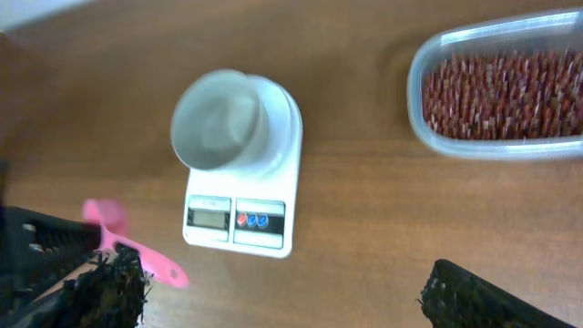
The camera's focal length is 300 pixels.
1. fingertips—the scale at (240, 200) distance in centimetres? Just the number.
27.9
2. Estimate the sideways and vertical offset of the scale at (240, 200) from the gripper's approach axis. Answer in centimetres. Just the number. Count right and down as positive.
[-6.2, 12.3]
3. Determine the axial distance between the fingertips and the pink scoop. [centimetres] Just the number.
13.8
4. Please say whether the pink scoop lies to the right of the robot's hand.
no
